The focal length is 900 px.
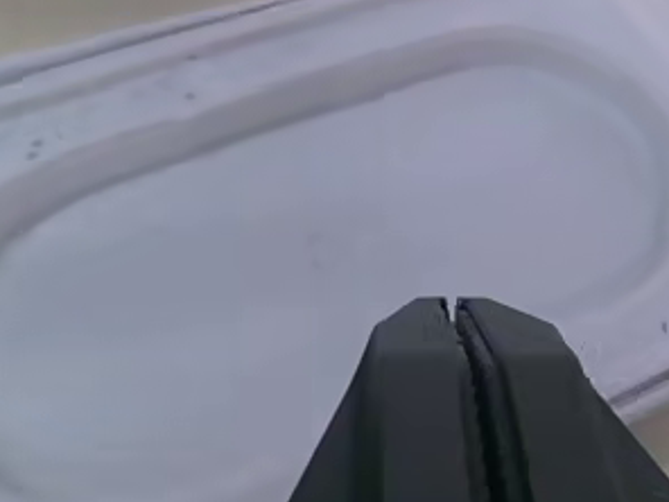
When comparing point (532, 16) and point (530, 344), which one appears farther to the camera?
point (532, 16)

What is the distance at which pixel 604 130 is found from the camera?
0.576 feet

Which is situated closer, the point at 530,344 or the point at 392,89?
the point at 530,344

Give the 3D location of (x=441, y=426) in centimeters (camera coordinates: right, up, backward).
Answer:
(0.8, -1.4, -6.9)

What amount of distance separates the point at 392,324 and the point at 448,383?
0.46 inches

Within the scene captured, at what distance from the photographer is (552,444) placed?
6.7 centimetres

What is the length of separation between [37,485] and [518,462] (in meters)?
0.072

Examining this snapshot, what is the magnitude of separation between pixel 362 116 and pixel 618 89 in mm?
55

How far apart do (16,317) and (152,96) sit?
0.154 ft

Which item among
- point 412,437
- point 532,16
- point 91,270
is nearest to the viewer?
point 412,437

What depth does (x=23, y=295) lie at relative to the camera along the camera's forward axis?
0.427 ft

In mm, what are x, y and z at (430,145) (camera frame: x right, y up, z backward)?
(18, 19, -165)

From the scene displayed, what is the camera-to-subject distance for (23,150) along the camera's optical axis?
14.4 cm

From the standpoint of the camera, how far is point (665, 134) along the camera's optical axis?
0.176m

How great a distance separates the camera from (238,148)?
0.155m

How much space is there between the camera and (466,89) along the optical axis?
0.175 metres

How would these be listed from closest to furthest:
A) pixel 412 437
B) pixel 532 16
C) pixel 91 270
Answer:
pixel 412 437 → pixel 91 270 → pixel 532 16

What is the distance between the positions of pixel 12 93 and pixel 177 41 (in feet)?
0.099

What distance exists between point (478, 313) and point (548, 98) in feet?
0.334

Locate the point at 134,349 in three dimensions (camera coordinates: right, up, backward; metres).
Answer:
(-0.029, -0.014, -0.131)

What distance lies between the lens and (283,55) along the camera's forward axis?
6.54 inches

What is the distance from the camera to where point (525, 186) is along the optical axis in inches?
6.45

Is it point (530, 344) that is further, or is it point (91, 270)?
point (91, 270)
